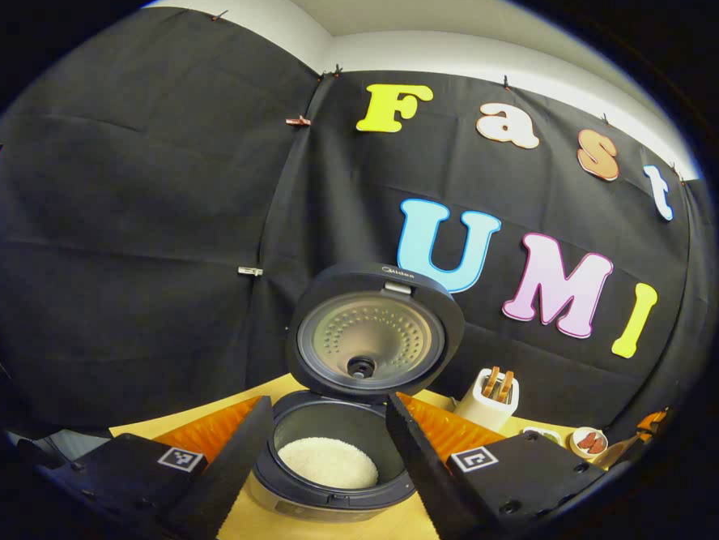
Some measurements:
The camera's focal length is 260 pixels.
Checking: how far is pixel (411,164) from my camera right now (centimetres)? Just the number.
86.4
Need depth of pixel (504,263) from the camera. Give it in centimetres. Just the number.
72.9
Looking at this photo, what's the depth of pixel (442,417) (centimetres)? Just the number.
10.7
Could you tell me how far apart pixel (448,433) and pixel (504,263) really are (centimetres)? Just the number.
77.1
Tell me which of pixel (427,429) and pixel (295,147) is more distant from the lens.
pixel (295,147)
